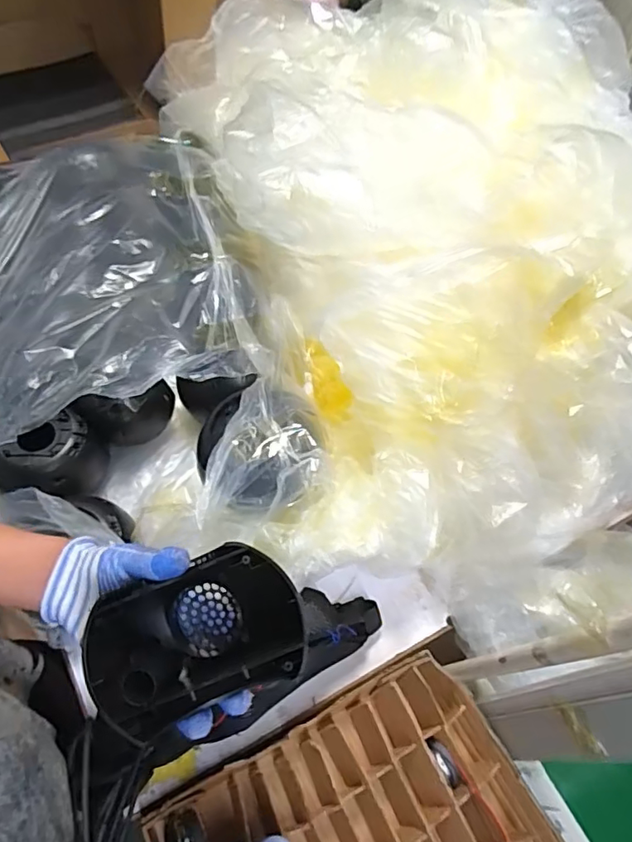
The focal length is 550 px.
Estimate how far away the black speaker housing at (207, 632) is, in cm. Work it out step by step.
Opposite edges: (85, 684), (299, 595)
Real size ≈ 14.7 cm
Size in pixels = sqrt((299 - 85)^2 + (684 - 595)^2) = 232 px
Depth = focal length * real size / size in pixels = 550 * 14.7 / 232 = 34.8 cm
